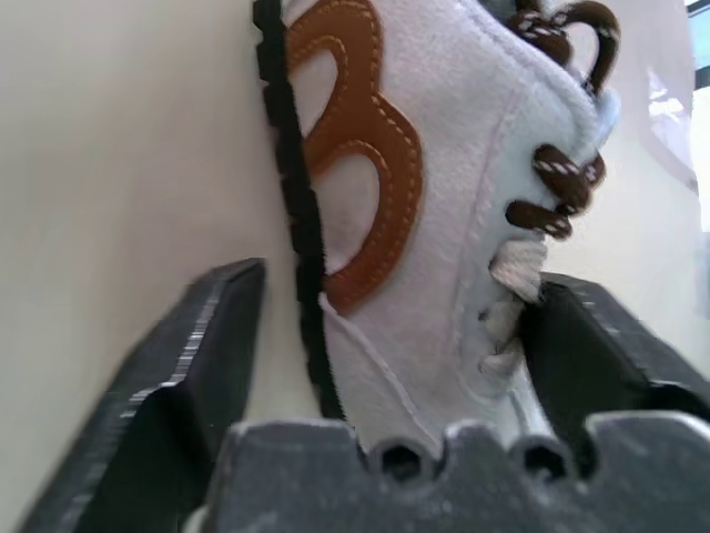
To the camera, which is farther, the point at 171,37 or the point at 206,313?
the point at 171,37

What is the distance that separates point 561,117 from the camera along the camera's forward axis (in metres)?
0.080

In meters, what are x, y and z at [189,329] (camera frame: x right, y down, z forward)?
(-0.025, 0.010, 0.069)

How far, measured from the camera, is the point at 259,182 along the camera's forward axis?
11.5 centimetres

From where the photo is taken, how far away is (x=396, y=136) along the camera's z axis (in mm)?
91

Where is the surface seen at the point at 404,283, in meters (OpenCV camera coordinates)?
(0.011, 0.004, 0.090)

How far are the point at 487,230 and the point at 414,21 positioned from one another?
0.148 ft

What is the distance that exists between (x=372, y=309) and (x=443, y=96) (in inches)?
1.81

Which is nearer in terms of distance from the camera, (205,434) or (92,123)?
(205,434)

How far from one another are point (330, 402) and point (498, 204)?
6.4cm

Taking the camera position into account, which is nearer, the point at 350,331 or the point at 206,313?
the point at 206,313

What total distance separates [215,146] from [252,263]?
1.30 inches

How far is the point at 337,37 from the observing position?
0.098 meters

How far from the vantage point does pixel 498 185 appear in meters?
0.078

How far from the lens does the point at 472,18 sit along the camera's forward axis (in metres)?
0.077

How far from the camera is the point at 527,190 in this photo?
0.261ft

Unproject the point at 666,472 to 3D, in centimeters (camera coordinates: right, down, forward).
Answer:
(3.7, 2.4, 5.1)

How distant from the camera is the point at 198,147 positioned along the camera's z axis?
10.7cm

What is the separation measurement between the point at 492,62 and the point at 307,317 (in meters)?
0.071

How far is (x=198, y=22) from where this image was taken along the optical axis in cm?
11.1
